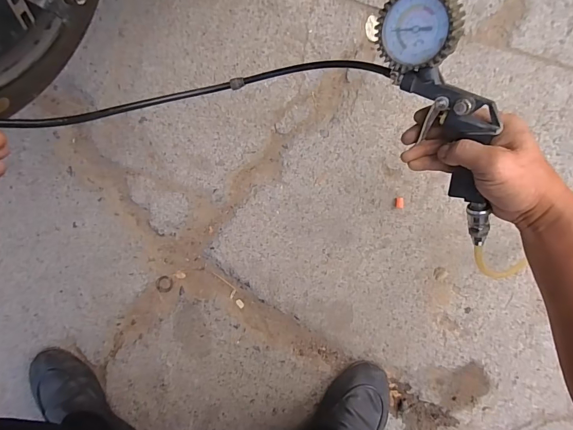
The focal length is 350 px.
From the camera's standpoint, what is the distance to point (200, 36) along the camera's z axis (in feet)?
1.77

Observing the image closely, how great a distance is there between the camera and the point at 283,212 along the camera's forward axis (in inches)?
21.93

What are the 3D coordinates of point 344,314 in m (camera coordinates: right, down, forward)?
(0.094, 0.161, 0.570)

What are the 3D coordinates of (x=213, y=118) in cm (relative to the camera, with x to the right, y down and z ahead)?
(-11.6, -15.2, 54.9)

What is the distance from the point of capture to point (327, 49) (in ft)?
1.74

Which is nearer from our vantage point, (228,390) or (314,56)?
(314,56)

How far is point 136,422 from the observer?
0.60 m

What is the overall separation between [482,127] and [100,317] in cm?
61.0

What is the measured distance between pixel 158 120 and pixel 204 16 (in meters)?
0.17

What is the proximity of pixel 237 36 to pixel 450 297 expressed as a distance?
52.5cm

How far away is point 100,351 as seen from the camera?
59.2 cm

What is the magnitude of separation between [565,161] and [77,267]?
0.79m

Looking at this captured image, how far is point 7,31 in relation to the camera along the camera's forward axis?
1.004ft

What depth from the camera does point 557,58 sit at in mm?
517

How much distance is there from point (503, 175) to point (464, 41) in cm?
31.6

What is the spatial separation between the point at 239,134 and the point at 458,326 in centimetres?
46.3

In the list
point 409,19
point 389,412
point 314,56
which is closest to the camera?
point 409,19

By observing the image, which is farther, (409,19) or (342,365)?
(342,365)

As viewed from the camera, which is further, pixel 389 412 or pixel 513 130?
pixel 389 412

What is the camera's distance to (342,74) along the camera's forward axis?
0.53m

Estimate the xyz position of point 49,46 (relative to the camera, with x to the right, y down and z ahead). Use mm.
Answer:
(-257, -182, 377)

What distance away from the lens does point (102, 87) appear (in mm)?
557

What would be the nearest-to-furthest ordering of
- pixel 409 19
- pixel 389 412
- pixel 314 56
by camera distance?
1. pixel 409 19
2. pixel 314 56
3. pixel 389 412
